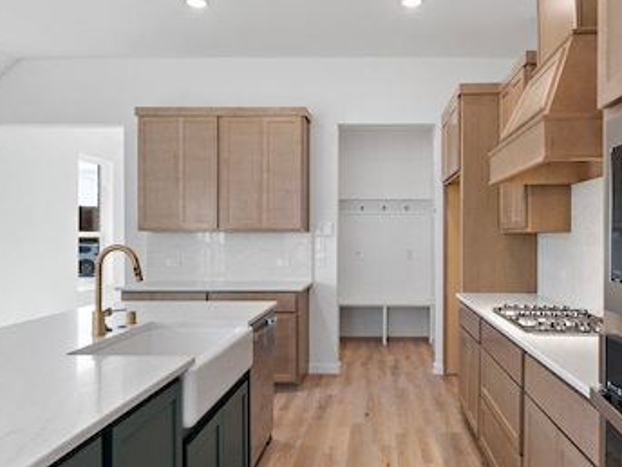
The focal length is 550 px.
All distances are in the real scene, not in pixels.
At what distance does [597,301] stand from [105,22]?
4.14 metres

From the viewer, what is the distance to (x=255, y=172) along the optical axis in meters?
4.99

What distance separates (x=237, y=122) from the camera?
4997 millimetres

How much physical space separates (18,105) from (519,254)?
4.88m

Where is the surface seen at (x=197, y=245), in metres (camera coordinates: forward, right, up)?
(5.45, -1.05, -0.11)

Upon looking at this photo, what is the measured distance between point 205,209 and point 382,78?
80.3 inches

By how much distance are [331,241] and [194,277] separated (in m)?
1.35

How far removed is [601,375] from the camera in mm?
1271

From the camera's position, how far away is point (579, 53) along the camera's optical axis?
76.6 inches

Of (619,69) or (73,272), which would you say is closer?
(619,69)

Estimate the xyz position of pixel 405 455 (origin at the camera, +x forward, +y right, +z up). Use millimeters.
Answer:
(3178, 563, -1289)

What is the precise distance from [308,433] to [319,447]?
0.26m

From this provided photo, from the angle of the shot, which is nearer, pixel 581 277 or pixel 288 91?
pixel 581 277

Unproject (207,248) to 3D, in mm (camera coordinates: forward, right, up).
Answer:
(5439, -960, -146)

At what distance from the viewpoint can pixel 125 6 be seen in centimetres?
426

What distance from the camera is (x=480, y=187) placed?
3791mm

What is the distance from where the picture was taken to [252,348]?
111 inches

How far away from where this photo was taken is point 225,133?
5003mm

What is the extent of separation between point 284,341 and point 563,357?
3.13 metres

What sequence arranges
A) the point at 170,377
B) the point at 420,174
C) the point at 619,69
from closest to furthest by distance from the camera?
1. the point at 619,69
2. the point at 170,377
3. the point at 420,174

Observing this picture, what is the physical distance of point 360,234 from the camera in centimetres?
648

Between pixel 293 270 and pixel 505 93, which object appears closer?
pixel 505 93

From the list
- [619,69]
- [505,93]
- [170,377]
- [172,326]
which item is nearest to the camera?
[619,69]
